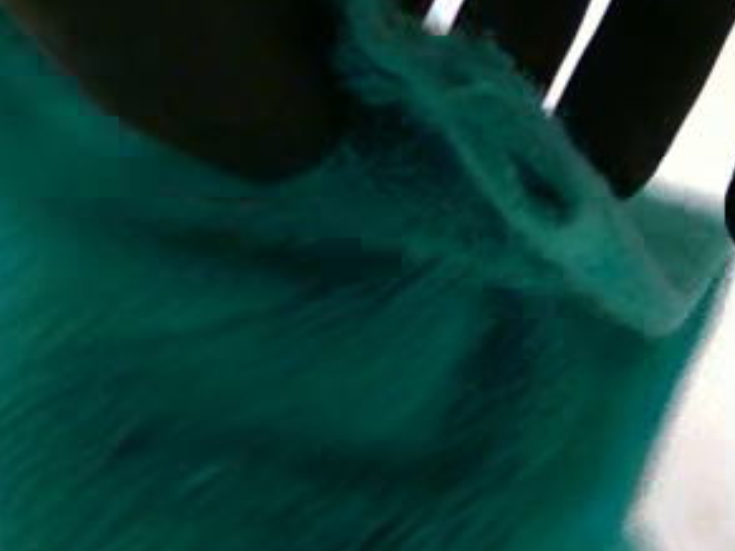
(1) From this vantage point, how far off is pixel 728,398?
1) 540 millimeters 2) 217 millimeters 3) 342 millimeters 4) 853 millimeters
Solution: 2
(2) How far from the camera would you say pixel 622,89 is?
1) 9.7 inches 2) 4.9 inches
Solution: 2
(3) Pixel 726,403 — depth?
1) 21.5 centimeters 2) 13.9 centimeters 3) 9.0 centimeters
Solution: 1
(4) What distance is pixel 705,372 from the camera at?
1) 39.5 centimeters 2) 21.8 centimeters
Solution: 2
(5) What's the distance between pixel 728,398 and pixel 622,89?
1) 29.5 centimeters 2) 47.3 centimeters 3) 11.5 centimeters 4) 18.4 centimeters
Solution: 3
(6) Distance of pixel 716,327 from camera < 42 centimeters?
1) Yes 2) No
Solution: 1
